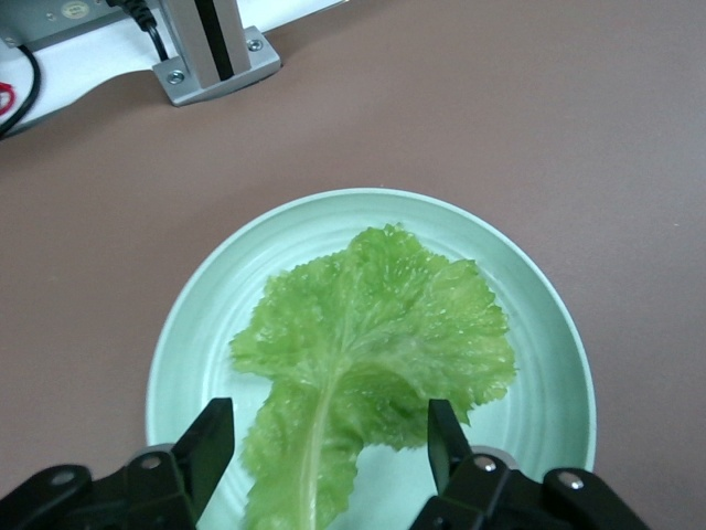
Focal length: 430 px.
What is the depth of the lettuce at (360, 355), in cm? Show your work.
Actual size ≈ 13.6 cm
Opposite edges: (243, 443), (479, 268)
Apparent size = √((479 − 243)² + (443 − 268)²) = 294 px
Distance = focal length × actual size ÷ apparent size = 430 × 13.6 ÷ 294 = 19.9 cm
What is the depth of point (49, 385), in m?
0.211
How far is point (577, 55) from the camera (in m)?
0.310
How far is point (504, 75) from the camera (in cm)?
30.0
